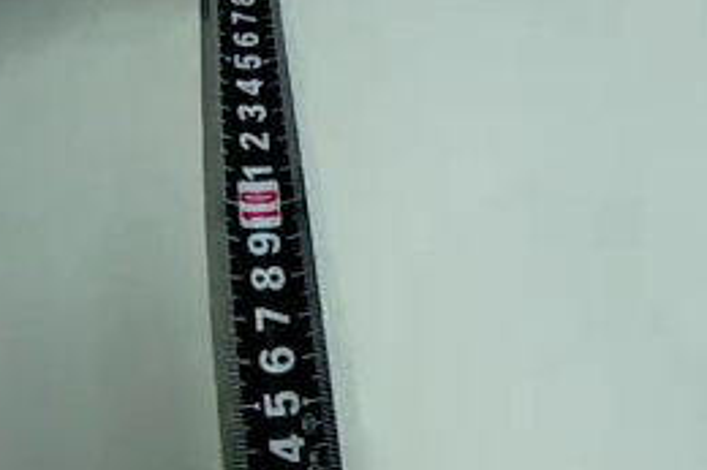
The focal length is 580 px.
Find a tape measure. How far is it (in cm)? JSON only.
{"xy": [278, 395], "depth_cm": 12.7}
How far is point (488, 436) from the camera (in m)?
0.139
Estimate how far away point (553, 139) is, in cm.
16.3
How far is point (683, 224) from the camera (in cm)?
15.5
